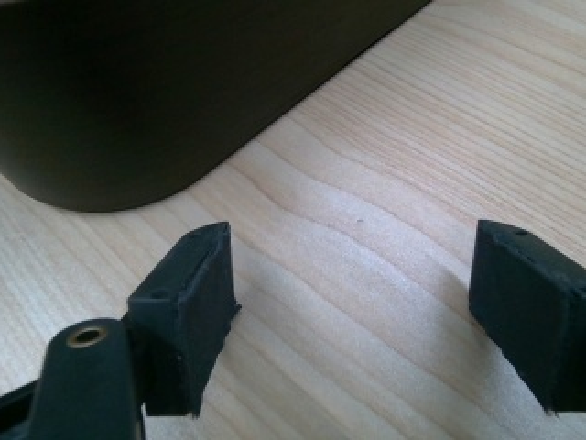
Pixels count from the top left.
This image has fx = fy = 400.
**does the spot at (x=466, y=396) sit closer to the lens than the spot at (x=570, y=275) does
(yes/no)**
No

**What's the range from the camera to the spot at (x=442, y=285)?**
Roughly 10.5 cm

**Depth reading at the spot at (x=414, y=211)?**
Roughly 11.7 cm

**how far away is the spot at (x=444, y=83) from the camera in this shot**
Roughly 14.5 cm

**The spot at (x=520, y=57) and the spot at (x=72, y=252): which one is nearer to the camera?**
The spot at (x=72, y=252)

